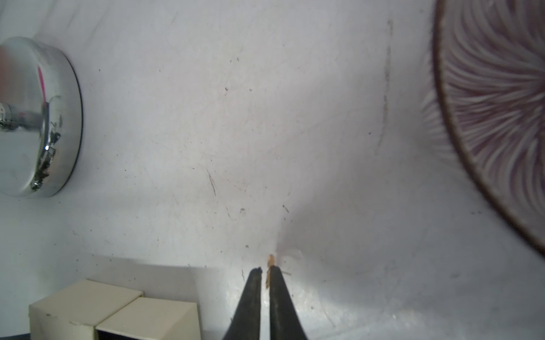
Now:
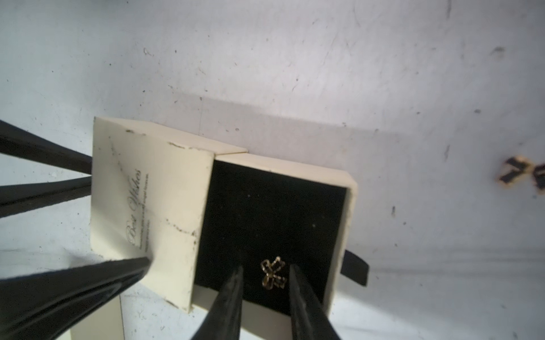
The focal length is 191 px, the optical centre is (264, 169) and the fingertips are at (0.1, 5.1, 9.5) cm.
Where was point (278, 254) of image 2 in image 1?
out of view
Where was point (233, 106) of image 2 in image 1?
[129, 261]
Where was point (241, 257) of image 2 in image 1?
out of view
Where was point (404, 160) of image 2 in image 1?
[225, 283]
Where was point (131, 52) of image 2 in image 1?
[66, 234]
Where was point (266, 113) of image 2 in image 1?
[148, 263]
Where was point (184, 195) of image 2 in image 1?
out of view
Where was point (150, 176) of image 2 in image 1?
out of view
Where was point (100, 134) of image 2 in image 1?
[34, 317]
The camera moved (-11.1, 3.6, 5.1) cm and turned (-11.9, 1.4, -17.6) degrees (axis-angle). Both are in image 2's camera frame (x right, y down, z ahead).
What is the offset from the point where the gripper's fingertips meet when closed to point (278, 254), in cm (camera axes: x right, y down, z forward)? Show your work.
Match in image 1: out of view, so can't triangulate
Estimated depth: about 9.6 cm
Right of the camera: about 0.7 cm
Down from the camera: about 4.0 cm
From the fingertips = (right, down, depth) - fingertips = (0.7, 4.0, 9.6) - (0.1, 5.1, 9.5) = (0.6, -1.1, 0.1) cm
Between the fingers? maybe
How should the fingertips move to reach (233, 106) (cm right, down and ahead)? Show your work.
Match in image 1: (129, 261)
Lens distortion: small
Without the rotation = (129, 261) rotated by (11.9, -1.4, 17.6) degrees = (114, 175)
Disparity in x = 114 - 233 = -119 px
Pixels from centre = 114 - 264 = -150 px
Depth = (focal length * move right - pixels from centre * move ahead) / disparity = (191 * (-11.1) - (-150) * 5.1) / (-119) = (-2120.1 - (-765)) / (-119) = -1355.1 / (-119) = 11.4 cm
Right of the camera: about -1.9 cm
Down from the camera: about -3.5 cm
From the fingertips = (right, down, depth) - fingertips = (-1.9, -3.5, 11.4) - (0.1, 5.1, 9.5) = (-2.0, -8.6, 1.9) cm
Between the fingers? no
